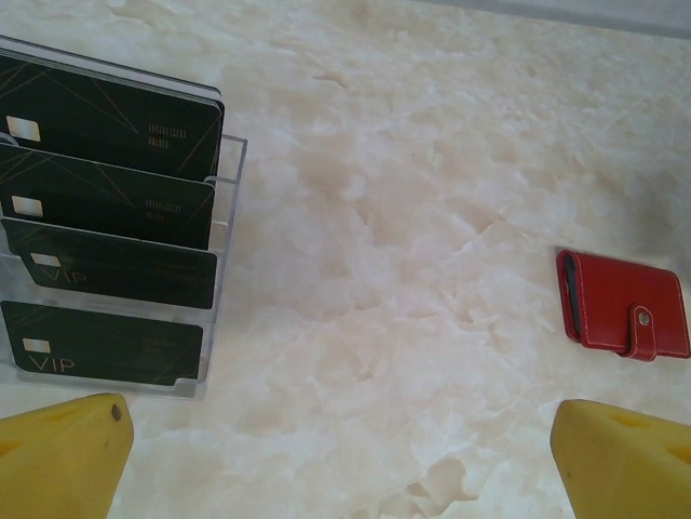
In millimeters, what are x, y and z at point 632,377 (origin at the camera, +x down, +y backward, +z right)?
(87, -320, 224)

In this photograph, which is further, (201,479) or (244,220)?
(244,220)

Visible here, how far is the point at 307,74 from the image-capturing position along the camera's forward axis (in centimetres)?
34.8

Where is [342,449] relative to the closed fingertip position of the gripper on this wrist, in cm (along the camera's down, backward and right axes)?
(7.2, -14.9, 0.2)

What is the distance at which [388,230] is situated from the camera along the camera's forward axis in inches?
12.19

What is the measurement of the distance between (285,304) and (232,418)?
73 millimetres

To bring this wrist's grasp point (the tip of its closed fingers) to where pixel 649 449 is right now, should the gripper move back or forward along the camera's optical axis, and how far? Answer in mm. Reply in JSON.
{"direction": "back", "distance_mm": 26}

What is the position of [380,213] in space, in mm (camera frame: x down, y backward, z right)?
(-36, -314, 31)

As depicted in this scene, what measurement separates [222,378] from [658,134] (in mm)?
512

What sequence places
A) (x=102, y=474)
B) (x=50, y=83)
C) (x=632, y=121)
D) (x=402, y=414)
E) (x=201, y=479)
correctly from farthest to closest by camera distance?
(x=632, y=121) → (x=402, y=414) → (x=201, y=479) → (x=50, y=83) → (x=102, y=474)

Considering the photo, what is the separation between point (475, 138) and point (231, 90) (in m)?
0.210

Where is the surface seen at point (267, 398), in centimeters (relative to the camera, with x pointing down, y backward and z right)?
(7.7, -24.2, -4.1)

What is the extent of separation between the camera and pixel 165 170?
0.596 feet

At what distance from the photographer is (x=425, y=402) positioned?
0.267 meters

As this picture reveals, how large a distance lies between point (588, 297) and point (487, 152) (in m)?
0.146

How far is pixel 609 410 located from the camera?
84 millimetres

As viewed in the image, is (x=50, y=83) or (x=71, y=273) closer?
(x=50, y=83)

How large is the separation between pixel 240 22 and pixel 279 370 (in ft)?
0.935

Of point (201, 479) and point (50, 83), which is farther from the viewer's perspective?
point (201, 479)

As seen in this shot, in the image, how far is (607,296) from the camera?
0.323m

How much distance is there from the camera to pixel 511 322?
309 millimetres

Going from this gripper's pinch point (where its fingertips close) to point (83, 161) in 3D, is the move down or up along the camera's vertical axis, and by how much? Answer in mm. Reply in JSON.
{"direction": "up", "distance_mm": 74}

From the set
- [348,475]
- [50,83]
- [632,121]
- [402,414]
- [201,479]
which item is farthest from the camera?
[632,121]

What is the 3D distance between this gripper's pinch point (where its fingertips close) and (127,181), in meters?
0.136

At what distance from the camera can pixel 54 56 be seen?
155 mm

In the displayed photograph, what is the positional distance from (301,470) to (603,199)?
0.354 metres

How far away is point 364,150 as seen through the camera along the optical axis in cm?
33.2
